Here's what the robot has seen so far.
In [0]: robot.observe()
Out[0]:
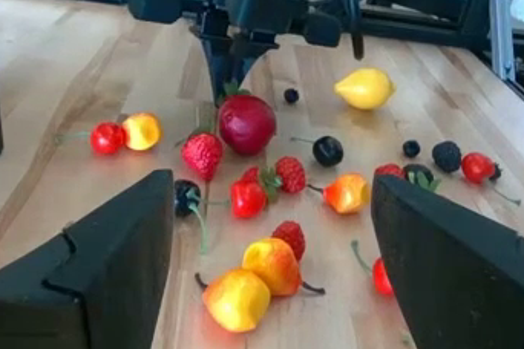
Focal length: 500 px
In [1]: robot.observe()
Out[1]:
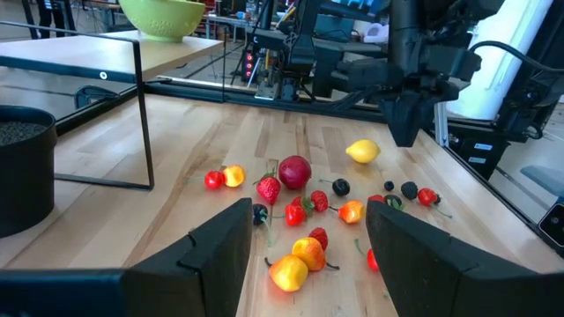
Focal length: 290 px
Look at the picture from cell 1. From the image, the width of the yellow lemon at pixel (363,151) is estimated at 4.7 cm.
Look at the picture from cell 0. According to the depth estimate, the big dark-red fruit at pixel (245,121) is 41.6 cm from the camera.
